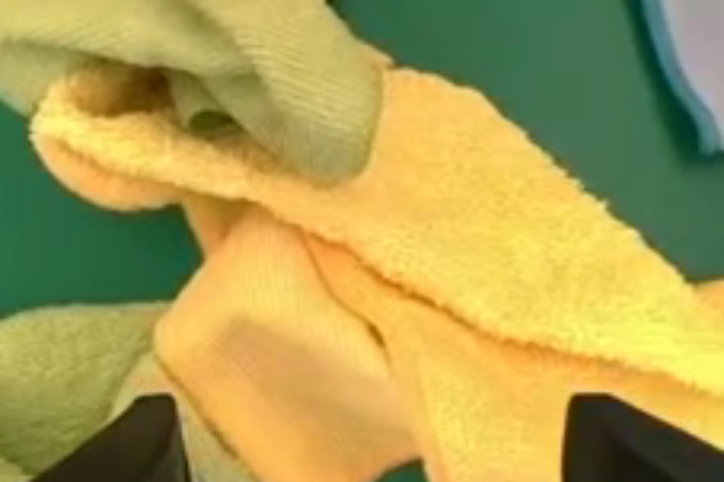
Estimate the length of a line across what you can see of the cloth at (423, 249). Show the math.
Actual size ≈ 11.5 cm
Edge pixels: (421, 74), (426, 470)
Size in the image = √((426 - 421)² + (470 - 74)²) = 396 px
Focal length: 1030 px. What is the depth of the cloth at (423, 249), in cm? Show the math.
Distance from the camera = focal length × actual size / size in the image = 1030 × 11.5 / 396 = 29.9 cm
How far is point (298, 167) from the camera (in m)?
0.252
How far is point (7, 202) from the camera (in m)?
0.334
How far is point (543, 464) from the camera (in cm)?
27.0
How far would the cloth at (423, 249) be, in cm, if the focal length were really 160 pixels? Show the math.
Distance from the camera = focal length × actual size / size in the image = 160 × 11.5 / 396 = 4.6 cm
